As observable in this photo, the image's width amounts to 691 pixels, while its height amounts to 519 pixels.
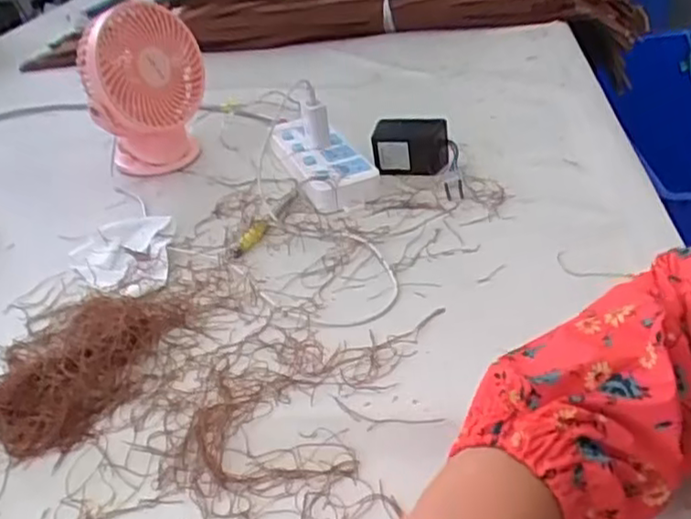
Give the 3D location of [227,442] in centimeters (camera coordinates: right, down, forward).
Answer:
(-7.4, 11.5, 41.9)

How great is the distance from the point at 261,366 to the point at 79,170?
68.1cm

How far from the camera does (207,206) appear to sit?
0.700 meters

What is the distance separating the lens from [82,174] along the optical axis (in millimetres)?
1026

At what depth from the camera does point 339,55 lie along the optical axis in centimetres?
100.7

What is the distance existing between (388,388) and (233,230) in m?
0.268

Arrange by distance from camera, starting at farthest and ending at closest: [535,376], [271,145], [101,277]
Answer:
[271,145]
[101,277]
[535,376]

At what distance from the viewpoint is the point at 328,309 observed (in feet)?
1.738

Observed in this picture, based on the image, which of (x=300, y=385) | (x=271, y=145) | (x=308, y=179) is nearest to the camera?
(x=300, y=385)

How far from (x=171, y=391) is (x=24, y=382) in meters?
0.100

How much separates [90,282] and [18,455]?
0.196 m

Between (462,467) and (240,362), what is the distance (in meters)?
0.229

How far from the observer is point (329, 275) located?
0.568 metres

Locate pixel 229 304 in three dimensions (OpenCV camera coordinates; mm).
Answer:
(-95, 37, 547)

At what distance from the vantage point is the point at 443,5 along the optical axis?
1065 mm

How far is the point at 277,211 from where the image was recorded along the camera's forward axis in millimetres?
659

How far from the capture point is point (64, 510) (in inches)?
15.82

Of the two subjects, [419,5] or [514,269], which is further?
[419,5]

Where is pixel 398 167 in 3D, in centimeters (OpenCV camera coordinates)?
(5.6, -9.7, 70.6)

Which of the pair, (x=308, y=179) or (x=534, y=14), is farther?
(x=534, y=14)

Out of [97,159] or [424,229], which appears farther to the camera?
[97,159]

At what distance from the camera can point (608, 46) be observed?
3.674 ft

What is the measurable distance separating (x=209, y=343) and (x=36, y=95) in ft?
2.837
